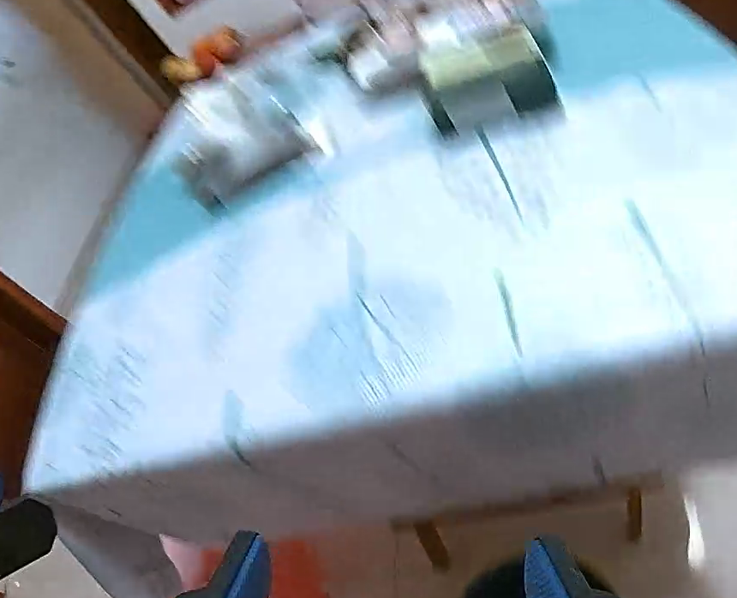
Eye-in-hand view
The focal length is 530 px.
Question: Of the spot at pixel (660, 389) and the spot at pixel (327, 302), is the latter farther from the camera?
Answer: Yes.

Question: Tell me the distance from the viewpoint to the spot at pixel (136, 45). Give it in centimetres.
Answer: 282.4 cm.

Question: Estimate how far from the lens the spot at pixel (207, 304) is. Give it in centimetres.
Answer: 37.6 cm.

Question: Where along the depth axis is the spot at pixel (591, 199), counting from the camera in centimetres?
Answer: 27.7 cm.

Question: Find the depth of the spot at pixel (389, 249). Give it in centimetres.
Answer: 32.1 cm.

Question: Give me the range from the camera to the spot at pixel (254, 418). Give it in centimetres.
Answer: 28.7 cm.

